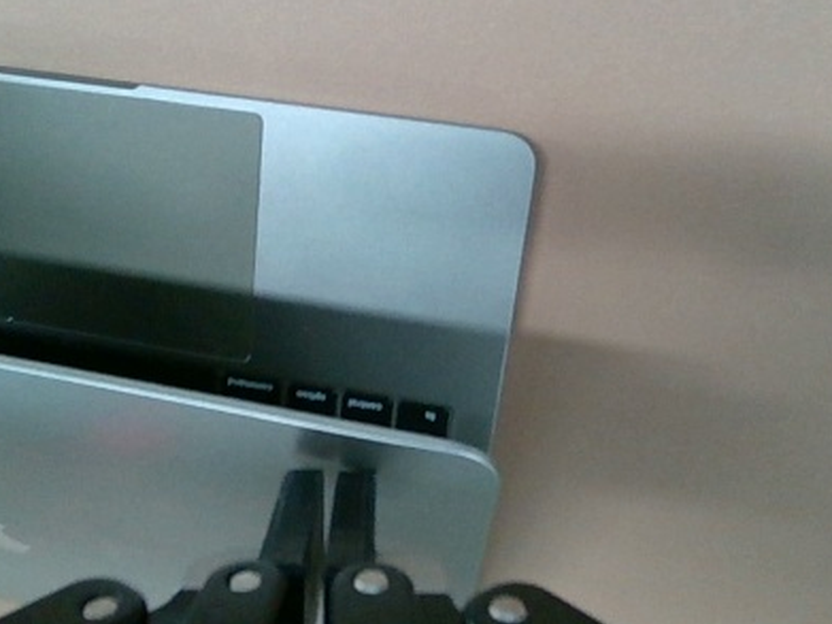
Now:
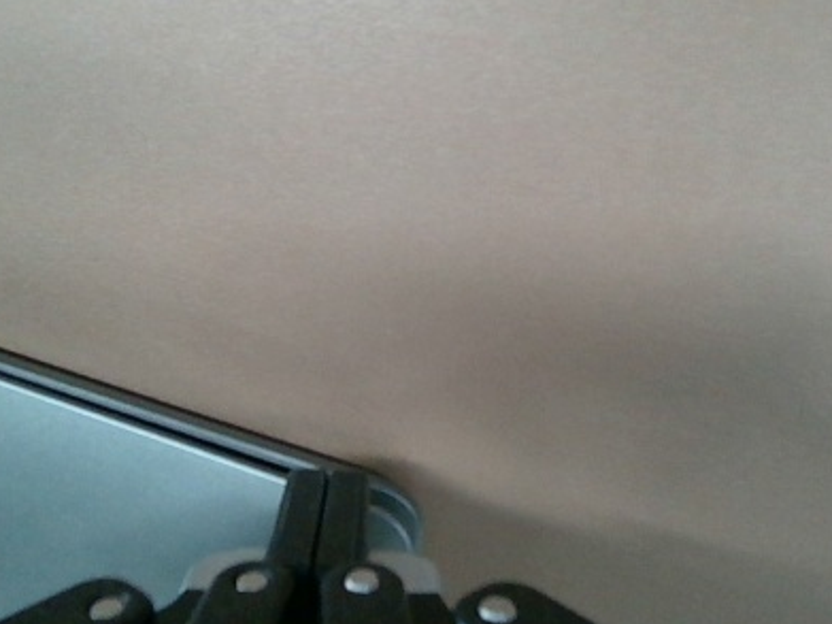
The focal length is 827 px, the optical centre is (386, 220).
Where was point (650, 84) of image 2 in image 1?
out of view
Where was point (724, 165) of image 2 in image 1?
out of view
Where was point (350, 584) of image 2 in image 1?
on the gripper
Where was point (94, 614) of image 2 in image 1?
on the gripper
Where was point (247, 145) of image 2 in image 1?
out of view
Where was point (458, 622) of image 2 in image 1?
on the gripper
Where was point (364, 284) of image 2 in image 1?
out of view
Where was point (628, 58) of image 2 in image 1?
out of view
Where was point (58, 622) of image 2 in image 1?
on the gripper
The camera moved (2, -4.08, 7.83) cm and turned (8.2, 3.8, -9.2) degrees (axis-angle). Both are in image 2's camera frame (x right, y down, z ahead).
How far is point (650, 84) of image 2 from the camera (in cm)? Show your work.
Same point in image 1: out of view, so can't triangulate
Depth by eye ≈ 16.1 cm
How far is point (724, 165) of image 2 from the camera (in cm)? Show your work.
Same point in image 1: out of view, so can't triangulate
Depth by eye ≈ 16.1 cm
